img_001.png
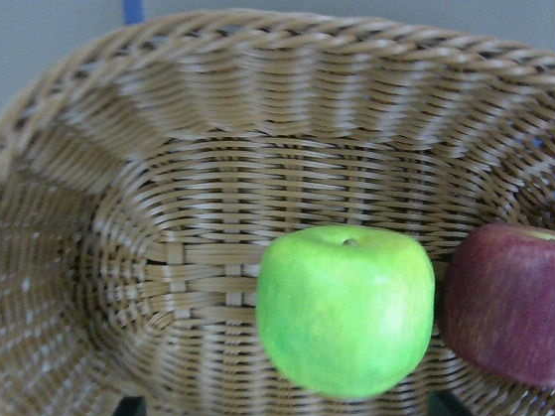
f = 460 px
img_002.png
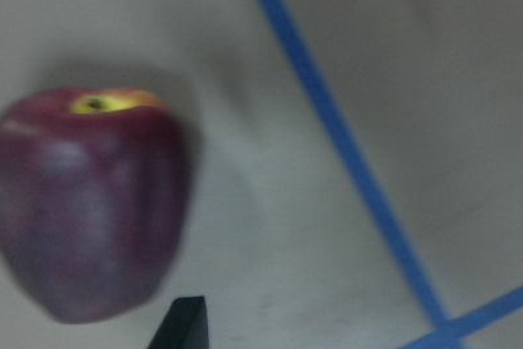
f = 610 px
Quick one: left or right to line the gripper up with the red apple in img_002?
left
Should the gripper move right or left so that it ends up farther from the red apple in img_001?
left
